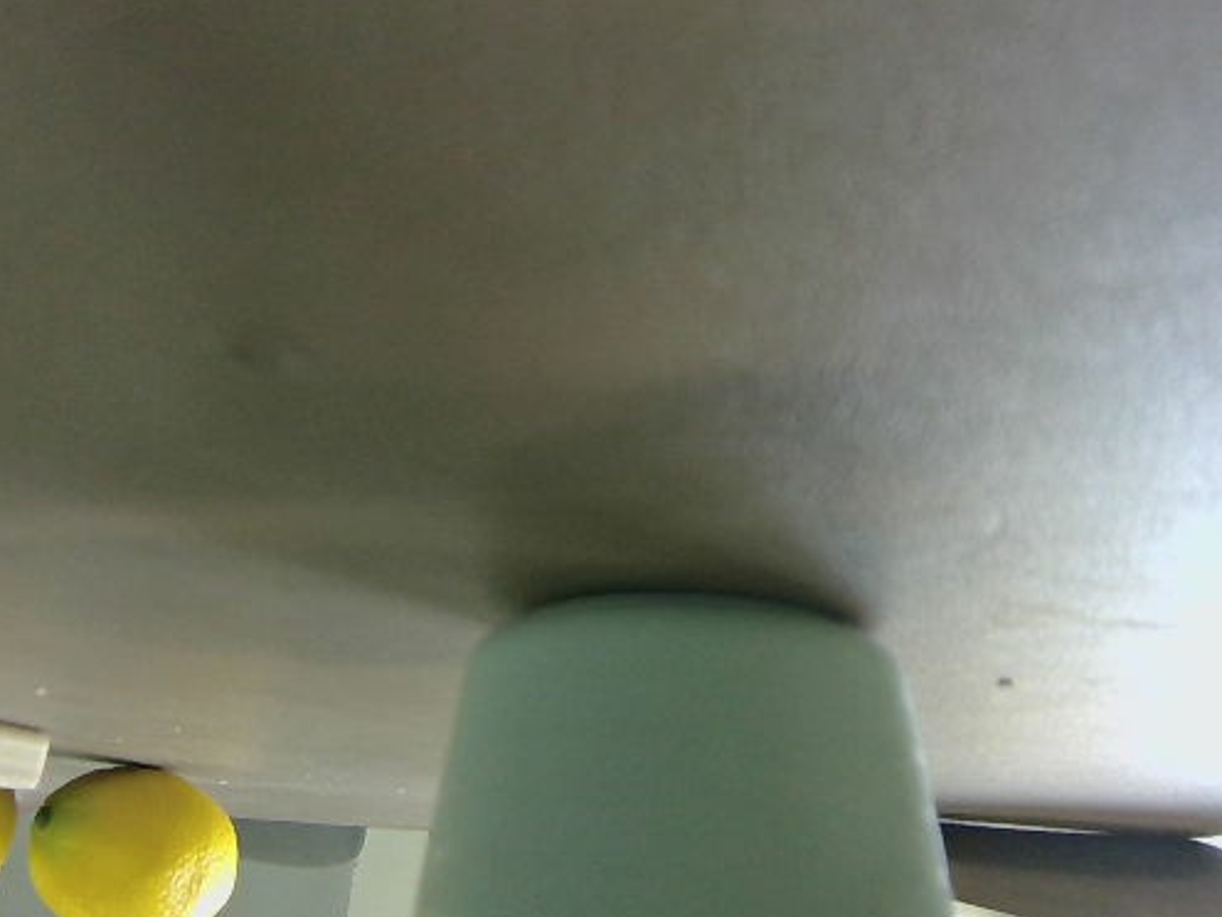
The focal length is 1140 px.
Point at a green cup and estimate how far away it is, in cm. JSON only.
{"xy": [683, 787], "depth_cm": 10.7}
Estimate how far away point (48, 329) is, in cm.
8.0
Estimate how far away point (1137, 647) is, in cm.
14.2
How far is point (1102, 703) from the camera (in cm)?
17.9
